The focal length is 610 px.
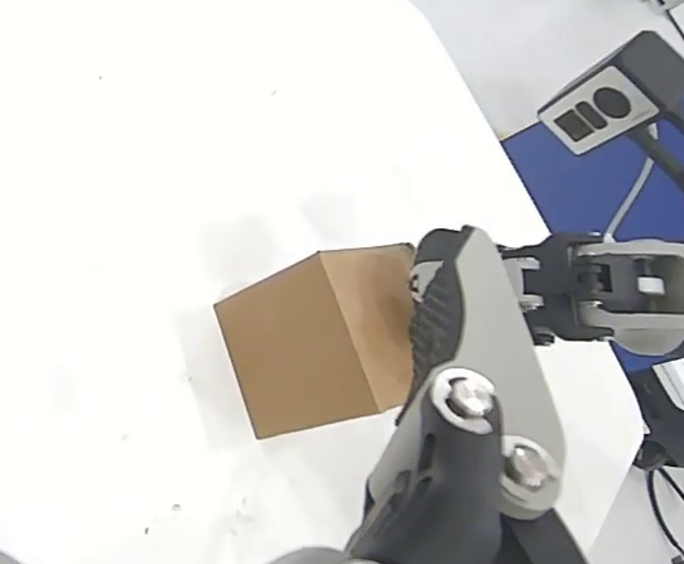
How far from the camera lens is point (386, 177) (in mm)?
581

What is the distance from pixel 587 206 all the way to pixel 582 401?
101.1 centimetres

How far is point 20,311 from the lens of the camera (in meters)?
0.25

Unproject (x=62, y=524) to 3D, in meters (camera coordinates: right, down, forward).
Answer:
(-0.112, 0.103, 0.240)

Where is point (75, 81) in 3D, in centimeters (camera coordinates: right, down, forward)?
(-15.1, -11.7, 32.2)

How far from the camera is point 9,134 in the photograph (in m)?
0.28

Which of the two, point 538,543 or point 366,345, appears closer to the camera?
point 538,543

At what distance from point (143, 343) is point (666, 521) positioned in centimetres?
291.3

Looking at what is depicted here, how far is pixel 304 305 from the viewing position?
12.60 inches

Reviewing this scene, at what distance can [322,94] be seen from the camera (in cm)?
55.1

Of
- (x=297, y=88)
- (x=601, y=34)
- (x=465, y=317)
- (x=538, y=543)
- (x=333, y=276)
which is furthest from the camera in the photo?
(x=601, y=34)

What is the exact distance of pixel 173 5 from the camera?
1.399 feet

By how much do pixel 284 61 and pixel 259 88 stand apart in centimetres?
6.2

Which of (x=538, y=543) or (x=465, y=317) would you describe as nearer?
(x=538, y=543)

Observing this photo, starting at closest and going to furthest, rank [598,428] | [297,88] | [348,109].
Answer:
[297,88], [348,109], [598,428]

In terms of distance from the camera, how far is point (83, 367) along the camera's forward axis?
0.888ft

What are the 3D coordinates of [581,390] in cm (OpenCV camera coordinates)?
(23.3, 10.6, 72.5)

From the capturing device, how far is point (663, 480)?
2949 mm

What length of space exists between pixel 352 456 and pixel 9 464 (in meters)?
0.23

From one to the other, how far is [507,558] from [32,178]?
0.27m

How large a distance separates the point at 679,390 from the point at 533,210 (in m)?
1.79

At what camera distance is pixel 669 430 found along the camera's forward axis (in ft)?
8.40

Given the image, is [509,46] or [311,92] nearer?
[311,92]
